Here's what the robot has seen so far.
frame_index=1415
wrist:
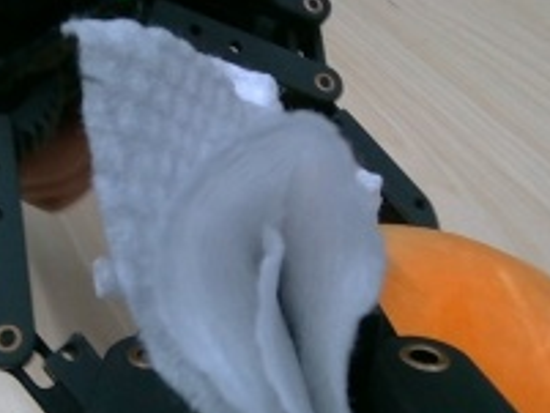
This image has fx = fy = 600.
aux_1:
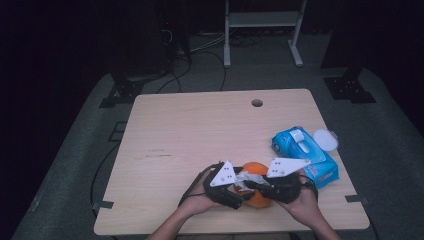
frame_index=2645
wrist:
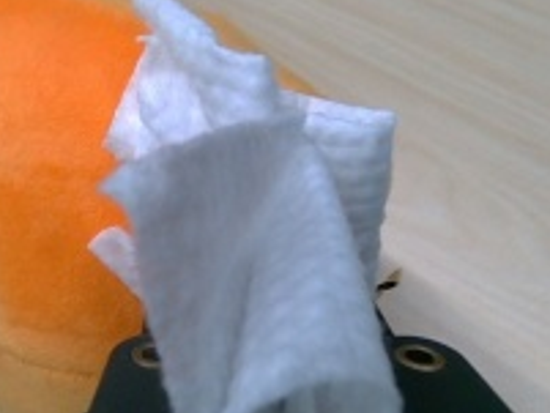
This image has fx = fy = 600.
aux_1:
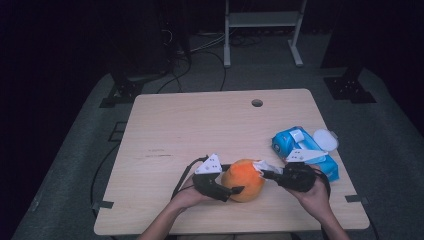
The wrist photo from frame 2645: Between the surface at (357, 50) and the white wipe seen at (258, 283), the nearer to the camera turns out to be the white wipe seen at (258, 283).
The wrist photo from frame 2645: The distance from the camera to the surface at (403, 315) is 21.1 cm.
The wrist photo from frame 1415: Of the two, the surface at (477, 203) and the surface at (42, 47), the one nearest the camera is the surface at (42, 47).
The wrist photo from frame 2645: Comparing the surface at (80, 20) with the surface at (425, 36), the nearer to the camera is the surface at (80, 20).
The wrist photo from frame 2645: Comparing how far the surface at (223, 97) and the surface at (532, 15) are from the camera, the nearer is the surface at (223, 97).
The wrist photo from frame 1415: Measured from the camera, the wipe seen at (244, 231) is 7.2 cm away.
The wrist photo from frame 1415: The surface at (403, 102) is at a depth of 35.1 cm.
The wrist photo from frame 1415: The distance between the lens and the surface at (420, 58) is 38.0 cm.
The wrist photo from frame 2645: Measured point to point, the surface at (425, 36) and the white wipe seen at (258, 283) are 27.1 cm apart.
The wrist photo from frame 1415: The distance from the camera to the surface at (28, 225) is 27.1 cm.
